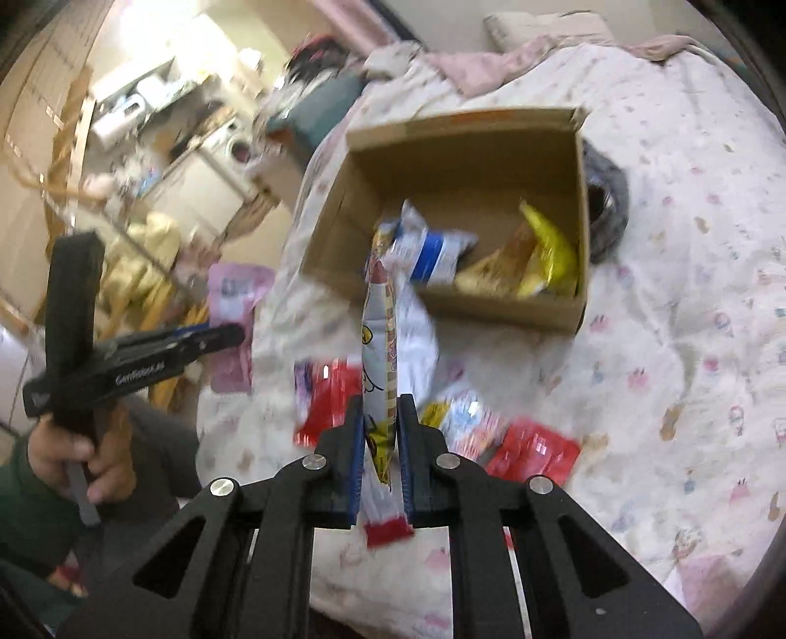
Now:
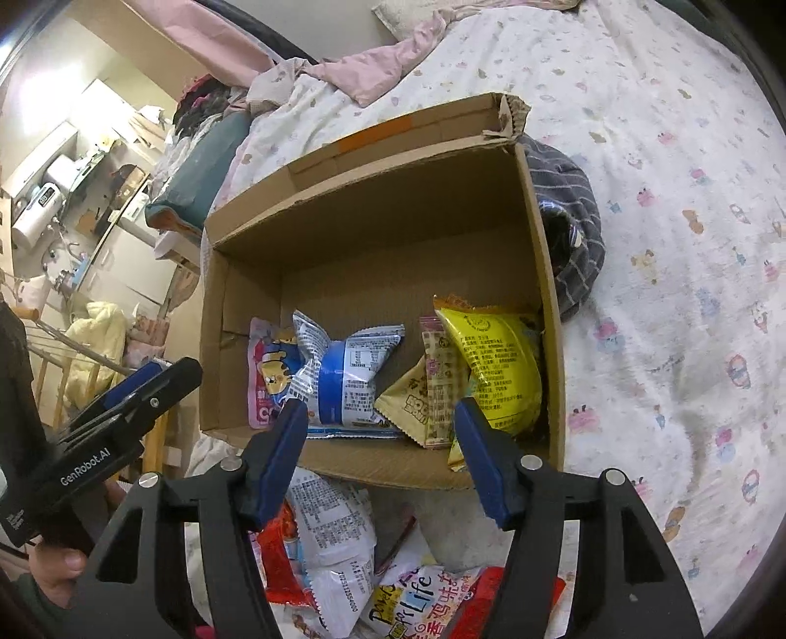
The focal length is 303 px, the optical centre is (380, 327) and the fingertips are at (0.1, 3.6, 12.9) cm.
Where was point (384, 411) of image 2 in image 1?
[461, 282]
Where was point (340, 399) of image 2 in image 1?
[434, 261]
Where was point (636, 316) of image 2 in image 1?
[646, 269]
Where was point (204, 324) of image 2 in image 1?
[327, 201]
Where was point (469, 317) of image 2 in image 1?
[537, 219]
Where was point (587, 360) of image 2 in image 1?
[607, 289]
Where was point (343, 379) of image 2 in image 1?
[440, 246]
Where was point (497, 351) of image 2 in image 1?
[555, 242]
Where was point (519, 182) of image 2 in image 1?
[575, 156]
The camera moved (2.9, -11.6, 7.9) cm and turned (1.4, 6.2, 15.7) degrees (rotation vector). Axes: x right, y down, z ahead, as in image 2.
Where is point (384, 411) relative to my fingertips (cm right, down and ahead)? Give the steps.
Match in image 1: (461, 282)
Lens distortion: small
With the camera's turn undone = (461, 282) rotated by (-1.4, -6.2, -15.7) degrees = (413, 275)
Disparity in y = 275 - 411 = -136 px
Pixels from centre = 275 - 327 = -52 px
Depth = (focal length * move down - pixels from centre * move ahead) / disparity = (303 * (-11.6) - (-52) * 7.9) / (-136) = (-3514.8 - (-410.8)) / (-136) = -3104 / (-136) = 22.8 cm
Right of the camera ~ 0.3 cm
Down from the camera ~ 6.5 cm
From the fingertips = (right, down, depth) - fingertips = (0.3, 6.5, 22.8) - (0.1, 3.6, 12.9) = (0.2, 2.9, 9.9) cm
Would the fingertips close on that exact spot? no
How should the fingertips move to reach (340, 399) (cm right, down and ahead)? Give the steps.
Match in image 1: (434, 261)
Lens distortion: small
With the camera's turn undone = (434, 261) rotated by (-1.4, -6.2, -15.7) degrees = (382, 262)
Disparity in y = 262 - 399 = -137 px
Pixels from centre = 262 - 327 = -65 px
Depth = (focal length * move down - pixels from centre * move ahead) / disparity = (303 * (-11.6) - (-65) * 7.9) / (-137) = (-3514.8 - (-513.5)) / (-137) = -3001.3 / (-137) = 21.9 cm
Right of the camera ~ -3.0 cm
Down from the camera ~ 5.4 cm
From the fingertips = (right, down, depth) - fingertips = (-3.0, 5.4, 21.9) - (0.1, 3.6, 12.9) = (-3.1, 1.8, 9.0) cm
Would the fingertips close on that exact spot? no
